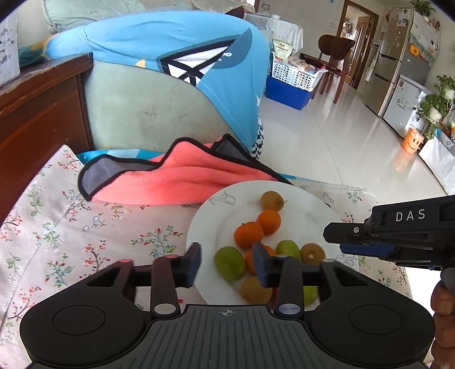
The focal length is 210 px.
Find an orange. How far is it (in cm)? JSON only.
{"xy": [250, 233], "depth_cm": 21.3}
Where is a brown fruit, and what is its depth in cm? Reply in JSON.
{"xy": [312, 253], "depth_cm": 20.6}
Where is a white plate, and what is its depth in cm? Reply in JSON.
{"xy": [305, 217], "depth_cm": 26.8}
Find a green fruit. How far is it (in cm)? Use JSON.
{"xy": [228, 259], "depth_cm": 19.3}
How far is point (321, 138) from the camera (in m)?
1.251
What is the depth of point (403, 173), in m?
1.217
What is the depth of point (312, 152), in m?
1.090
